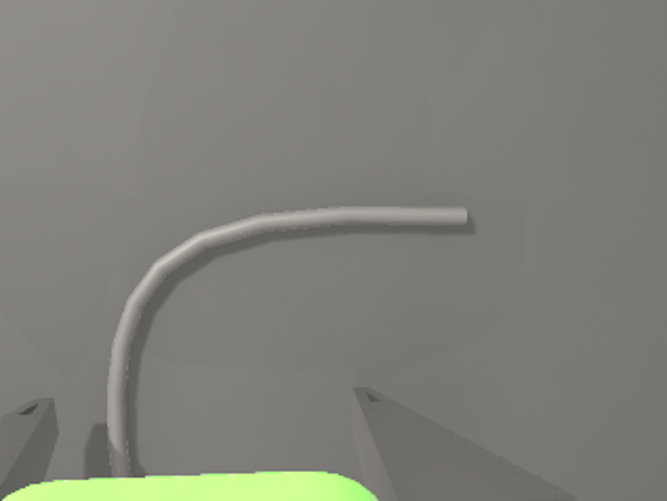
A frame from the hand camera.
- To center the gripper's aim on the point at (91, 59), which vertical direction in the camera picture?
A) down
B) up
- B) up
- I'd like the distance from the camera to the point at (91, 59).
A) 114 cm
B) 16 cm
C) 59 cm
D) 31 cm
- B) 16 cm
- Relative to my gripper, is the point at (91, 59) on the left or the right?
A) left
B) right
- A) left
